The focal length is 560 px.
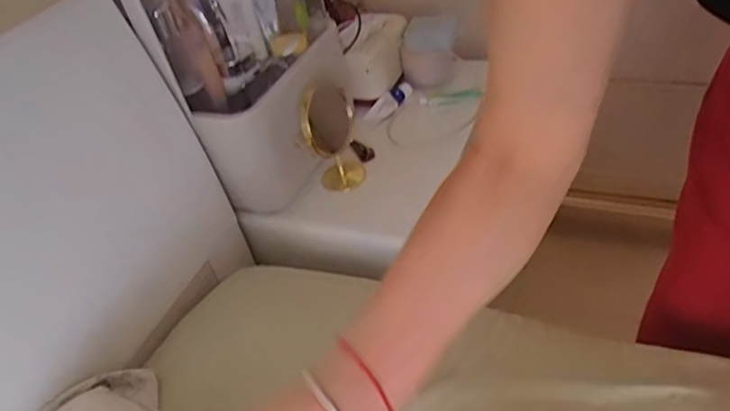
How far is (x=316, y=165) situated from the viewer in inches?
34.35

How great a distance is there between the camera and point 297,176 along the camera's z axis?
0.80m

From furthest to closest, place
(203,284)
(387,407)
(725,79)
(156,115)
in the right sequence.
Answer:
(156,115) > (203,284) > (725,79) > (387,407)

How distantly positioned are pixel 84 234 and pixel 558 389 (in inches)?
29.23

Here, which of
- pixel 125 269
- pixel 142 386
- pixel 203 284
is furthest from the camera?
pixel 125 269

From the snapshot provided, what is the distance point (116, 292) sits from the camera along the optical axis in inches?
40.68

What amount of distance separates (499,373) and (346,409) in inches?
10.69

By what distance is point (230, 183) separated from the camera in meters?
0.77

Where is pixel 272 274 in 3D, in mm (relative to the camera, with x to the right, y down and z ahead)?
(-124, 93, 756)

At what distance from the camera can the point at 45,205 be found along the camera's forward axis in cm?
80.6

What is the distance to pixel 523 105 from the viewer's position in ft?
1.16

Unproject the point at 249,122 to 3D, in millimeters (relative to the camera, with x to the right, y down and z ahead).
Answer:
(-147, -106, 714)

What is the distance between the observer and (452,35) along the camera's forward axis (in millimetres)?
987

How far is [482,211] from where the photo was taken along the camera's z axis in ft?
1.26

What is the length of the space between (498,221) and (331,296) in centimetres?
38.4

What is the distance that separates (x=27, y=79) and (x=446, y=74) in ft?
2.09

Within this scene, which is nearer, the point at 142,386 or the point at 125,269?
the point at 142,386

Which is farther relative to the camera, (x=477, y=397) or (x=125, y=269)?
(x=125, y=269)

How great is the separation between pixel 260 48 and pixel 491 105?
0.58 meters

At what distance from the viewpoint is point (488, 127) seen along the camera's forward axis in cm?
38.0

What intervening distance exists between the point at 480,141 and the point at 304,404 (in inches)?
8.28

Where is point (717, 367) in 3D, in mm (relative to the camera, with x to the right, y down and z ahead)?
(342, 157, 546)

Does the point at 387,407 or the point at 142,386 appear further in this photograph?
the point at 142,386
